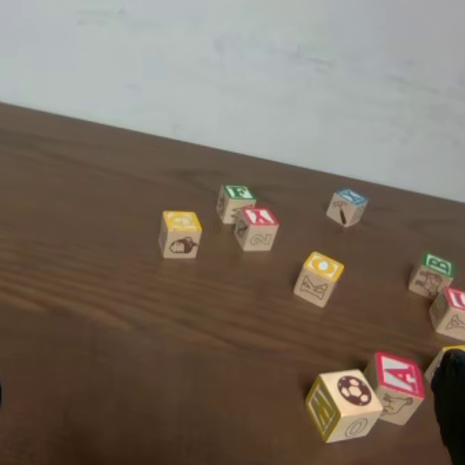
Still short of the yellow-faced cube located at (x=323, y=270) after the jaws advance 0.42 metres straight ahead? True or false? false
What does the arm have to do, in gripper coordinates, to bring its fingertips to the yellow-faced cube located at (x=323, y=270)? 0.092 metres to the right; 0.130 metres down; 0.243 metres forward
